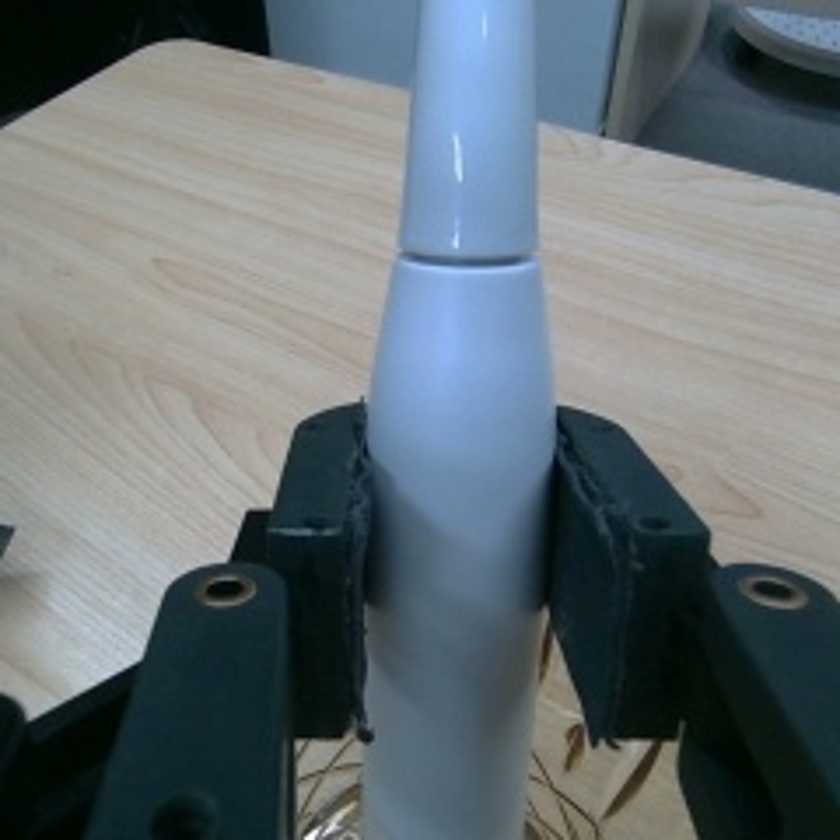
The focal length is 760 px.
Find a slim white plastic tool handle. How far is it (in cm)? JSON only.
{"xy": [460, 488], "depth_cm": 8.8}
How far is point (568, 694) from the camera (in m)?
0.197
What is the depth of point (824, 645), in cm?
6.2
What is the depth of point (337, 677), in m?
0.078
